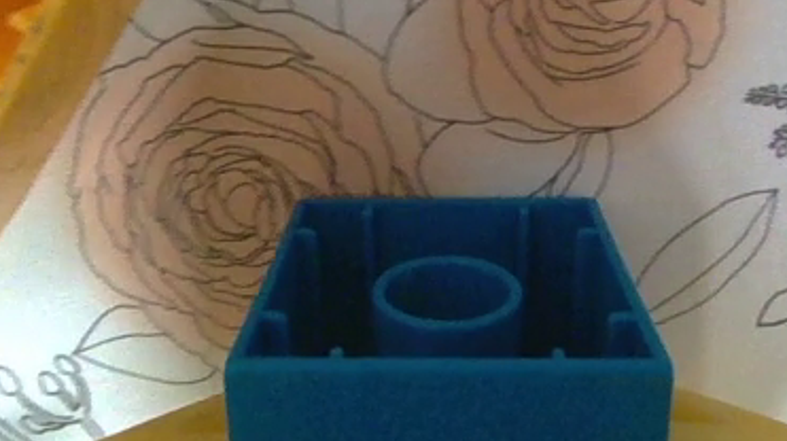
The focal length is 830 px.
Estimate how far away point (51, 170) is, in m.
0.09
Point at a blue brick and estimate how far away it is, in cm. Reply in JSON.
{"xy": [450, 372], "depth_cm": 5.8}
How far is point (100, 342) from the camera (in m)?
0.10
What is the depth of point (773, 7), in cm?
8.2
